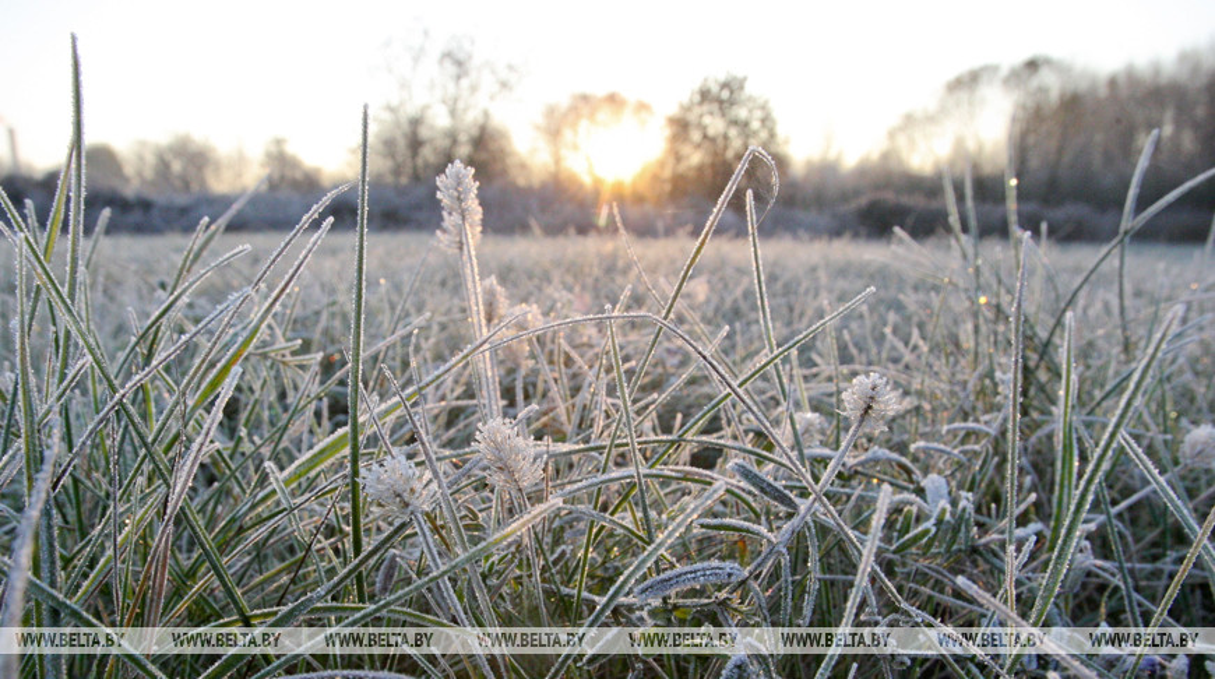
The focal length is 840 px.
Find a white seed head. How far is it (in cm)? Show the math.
Pixel: (458, 207)
Edge pixels: (457, 161), (460, 250)
Size in pixels = sqrt((460 - 457)^2 + (250 - 161)^2) = 89 px
True size: about 2.4 cm
Distance from the camera = focal length * true size / size in pixels = 840 * 2.4 / 89 = 22.7 cm
